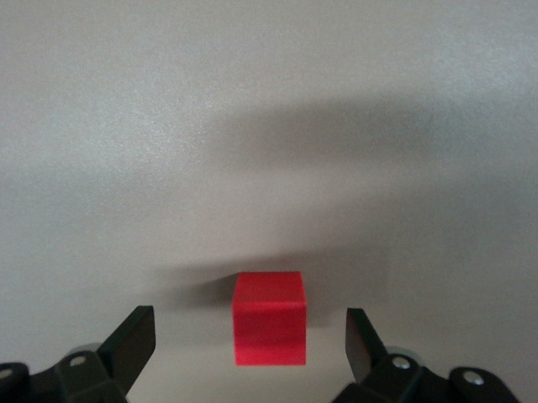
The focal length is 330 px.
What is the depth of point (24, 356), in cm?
19.1
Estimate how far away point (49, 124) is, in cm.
16.2
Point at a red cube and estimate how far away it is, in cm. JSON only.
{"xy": [269, 317], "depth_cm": 14.1}
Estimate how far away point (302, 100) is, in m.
0.157
